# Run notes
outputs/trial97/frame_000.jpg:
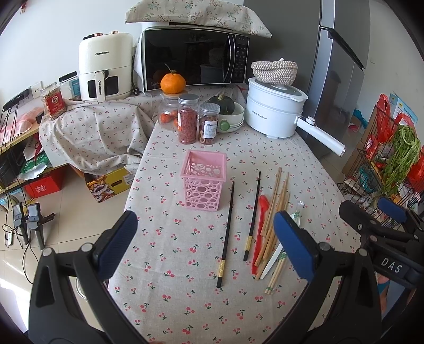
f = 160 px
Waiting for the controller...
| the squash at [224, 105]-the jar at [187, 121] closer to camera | The jar |
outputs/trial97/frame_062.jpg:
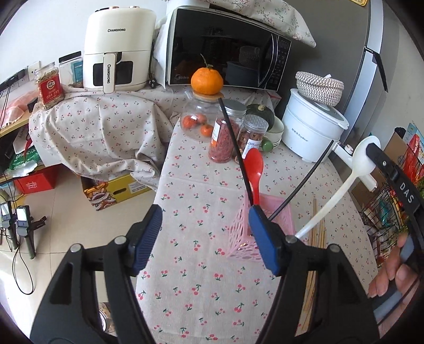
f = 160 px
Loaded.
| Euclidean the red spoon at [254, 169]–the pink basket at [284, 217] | 9.2 cm |
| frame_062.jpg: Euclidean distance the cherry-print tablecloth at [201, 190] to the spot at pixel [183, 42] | 38.8 cm |
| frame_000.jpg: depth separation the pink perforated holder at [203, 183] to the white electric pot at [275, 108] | 19.8 cm |
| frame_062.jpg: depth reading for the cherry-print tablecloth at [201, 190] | 33.1 cm |
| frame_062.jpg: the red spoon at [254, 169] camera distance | 20.1 cm |
